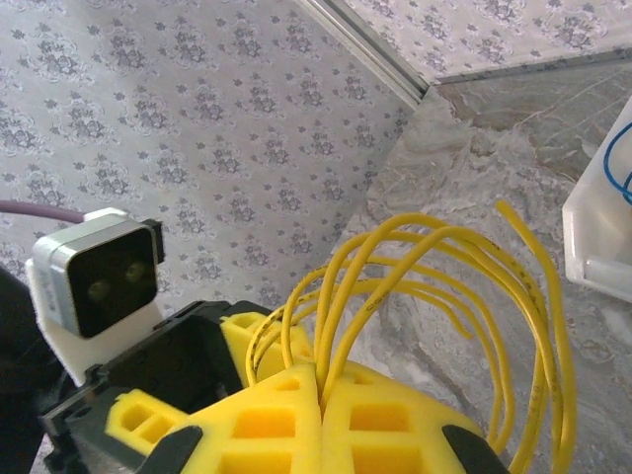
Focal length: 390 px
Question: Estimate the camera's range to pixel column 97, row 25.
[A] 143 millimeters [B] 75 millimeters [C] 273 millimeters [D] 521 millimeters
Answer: D

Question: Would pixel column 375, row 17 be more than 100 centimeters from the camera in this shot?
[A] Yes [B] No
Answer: B

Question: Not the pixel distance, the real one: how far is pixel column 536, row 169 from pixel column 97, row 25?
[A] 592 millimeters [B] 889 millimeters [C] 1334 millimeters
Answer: A

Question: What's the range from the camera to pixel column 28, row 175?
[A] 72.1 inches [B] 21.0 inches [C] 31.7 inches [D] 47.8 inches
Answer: B

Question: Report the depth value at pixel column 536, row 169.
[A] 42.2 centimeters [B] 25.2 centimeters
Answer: A

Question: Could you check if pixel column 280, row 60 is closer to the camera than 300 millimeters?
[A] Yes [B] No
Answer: B

